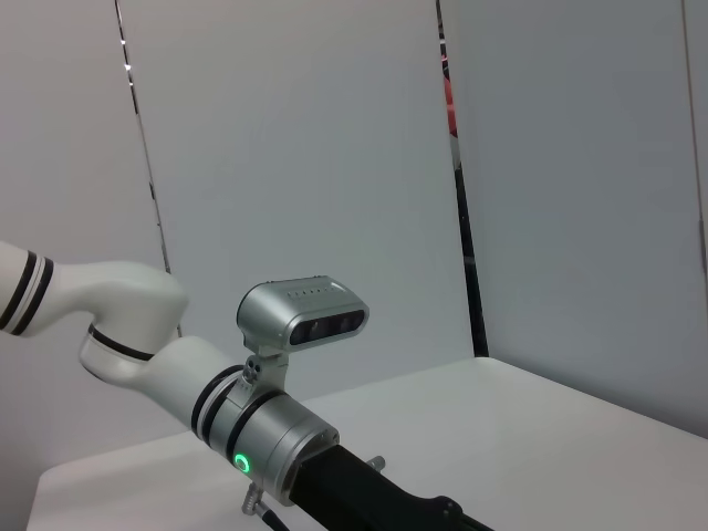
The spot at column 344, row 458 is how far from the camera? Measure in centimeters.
Approximately 43.5 cm.
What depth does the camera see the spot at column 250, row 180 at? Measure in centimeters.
Approximately 82.5 cm.
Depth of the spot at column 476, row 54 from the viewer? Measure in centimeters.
Approximately 85.0 cm.
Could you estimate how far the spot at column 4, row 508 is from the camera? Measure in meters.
Approximately 0.761 m.
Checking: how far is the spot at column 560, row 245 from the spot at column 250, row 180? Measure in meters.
Approximately 0.379 m.
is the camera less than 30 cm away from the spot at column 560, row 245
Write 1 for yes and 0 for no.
0
